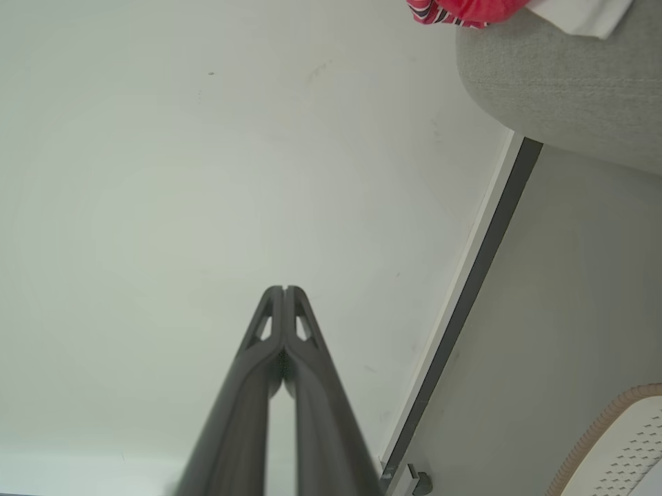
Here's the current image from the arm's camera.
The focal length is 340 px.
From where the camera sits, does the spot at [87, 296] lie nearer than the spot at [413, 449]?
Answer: yes
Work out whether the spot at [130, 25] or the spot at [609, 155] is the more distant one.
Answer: spot at [130, 25]
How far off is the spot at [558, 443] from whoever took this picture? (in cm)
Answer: 56.5
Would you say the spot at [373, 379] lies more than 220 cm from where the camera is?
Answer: no
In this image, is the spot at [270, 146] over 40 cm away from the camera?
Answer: yes
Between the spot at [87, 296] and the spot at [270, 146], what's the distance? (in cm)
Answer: 49.3
